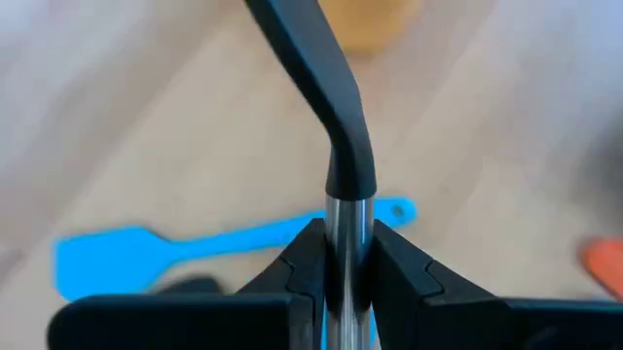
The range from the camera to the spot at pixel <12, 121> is 20.4 cm.
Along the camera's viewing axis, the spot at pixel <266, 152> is 19.3 cm out.
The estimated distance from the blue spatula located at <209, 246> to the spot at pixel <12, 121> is 15.8 cm.
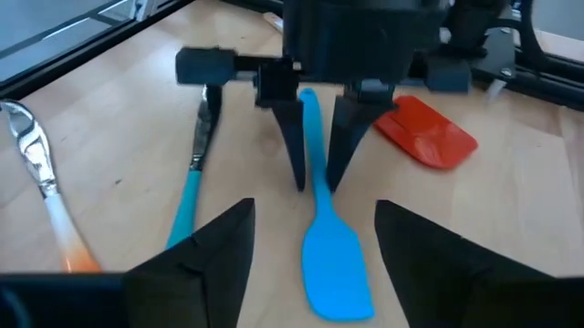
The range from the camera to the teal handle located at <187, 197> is 21.0 cm.
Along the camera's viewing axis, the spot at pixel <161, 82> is 29.4 cm out.
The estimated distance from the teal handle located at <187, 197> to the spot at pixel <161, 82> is 14.5 cm.
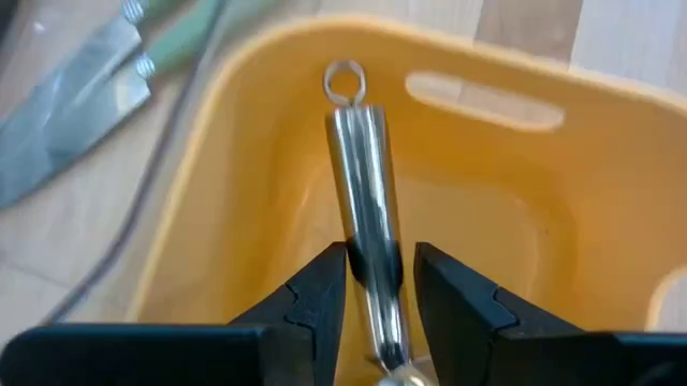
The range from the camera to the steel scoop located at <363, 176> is 9.7 cm.
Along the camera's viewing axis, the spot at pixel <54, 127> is 17.6 cm out.
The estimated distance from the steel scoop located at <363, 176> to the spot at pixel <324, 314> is 4.2 cm.
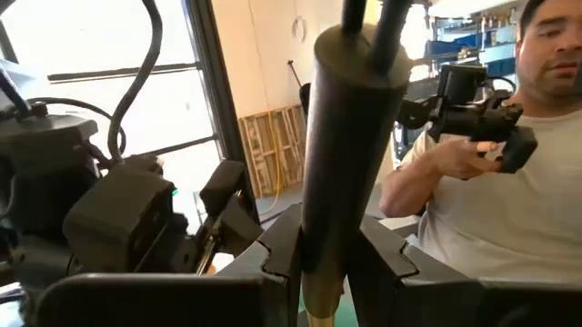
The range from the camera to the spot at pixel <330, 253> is 8.3 cm.
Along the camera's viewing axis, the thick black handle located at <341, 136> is 5.5 cm out.
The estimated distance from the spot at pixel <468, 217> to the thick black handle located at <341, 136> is 70.4 cm.
